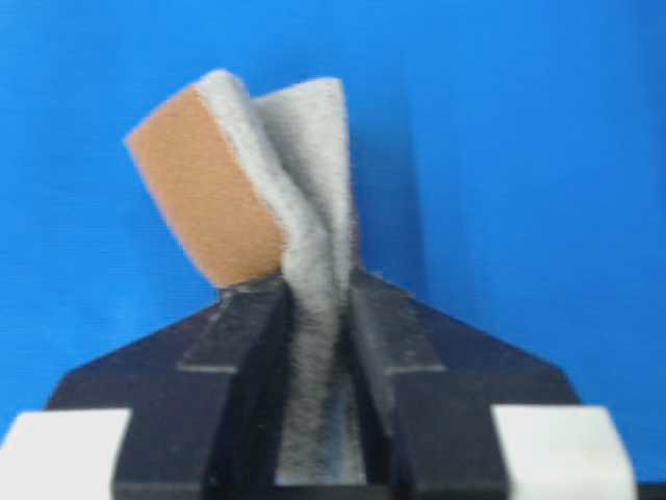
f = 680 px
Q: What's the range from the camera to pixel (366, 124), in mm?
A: Roughly 195 millimetres.
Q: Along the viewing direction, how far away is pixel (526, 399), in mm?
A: Roughly 80 millimetres.
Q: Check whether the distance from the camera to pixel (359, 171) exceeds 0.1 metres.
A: Yes.
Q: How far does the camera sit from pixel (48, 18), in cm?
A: Roughly 19.0 centimetres.
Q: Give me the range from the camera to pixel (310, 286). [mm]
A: Roughly 148 millimetres.
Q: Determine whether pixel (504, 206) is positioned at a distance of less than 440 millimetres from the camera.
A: Yes.
